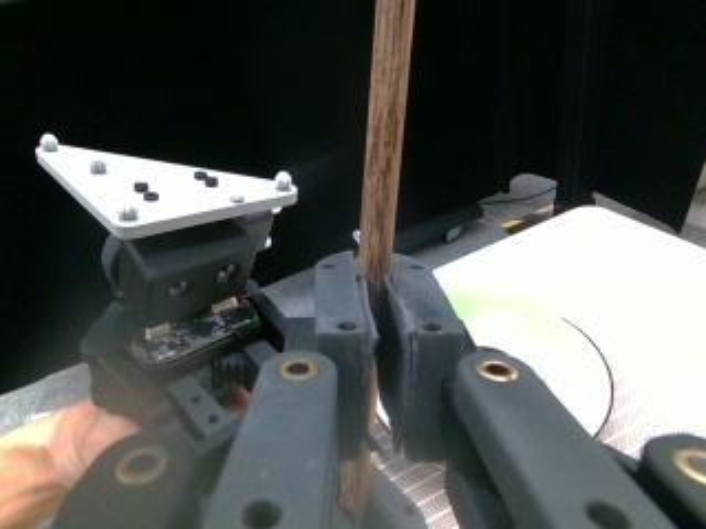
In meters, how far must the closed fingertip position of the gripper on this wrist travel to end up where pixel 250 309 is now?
0.082

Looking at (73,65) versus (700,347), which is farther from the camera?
(73,65)

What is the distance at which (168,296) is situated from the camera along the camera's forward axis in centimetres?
14.9

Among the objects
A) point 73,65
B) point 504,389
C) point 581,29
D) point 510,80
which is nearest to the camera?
point 504,389

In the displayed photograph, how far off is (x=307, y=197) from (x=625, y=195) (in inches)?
37.98

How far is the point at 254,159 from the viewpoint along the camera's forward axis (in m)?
1.261

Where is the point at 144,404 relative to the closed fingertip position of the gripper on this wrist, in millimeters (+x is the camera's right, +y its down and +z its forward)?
(-69, 39, 37)

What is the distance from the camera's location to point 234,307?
18.2 centimetres

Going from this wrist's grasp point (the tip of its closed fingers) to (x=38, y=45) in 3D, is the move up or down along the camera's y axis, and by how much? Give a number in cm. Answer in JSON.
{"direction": "up", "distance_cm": 44.7}

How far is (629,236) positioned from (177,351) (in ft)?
1.732

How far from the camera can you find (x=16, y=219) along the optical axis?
1.052 meters

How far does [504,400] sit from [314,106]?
4.229ft

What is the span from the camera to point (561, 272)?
0.511m

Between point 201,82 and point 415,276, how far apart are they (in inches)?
45.46

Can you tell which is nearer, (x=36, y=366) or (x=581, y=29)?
(x=36, y=366)

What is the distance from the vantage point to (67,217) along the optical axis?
1.103 metres

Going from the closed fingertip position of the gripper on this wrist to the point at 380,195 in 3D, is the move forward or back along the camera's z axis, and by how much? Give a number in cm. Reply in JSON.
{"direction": "back", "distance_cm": 2.3}

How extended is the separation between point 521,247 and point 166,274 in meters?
0.487

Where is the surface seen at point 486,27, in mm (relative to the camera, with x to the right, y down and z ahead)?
(391, -698, 1425)

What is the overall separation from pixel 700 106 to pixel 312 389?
4.823 ft

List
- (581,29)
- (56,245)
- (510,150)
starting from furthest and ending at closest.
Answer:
(510,150) > (581,29) > (56,245)

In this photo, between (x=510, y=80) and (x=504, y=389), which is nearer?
(x=504, y=389)

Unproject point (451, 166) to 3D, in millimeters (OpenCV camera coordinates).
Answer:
(324, -326, 1611)

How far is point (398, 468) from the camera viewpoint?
0.355 meters

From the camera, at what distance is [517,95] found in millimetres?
1621

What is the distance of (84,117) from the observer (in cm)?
101.9

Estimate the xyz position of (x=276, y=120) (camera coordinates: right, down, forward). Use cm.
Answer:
(-19.9, -37.6, 123.7)
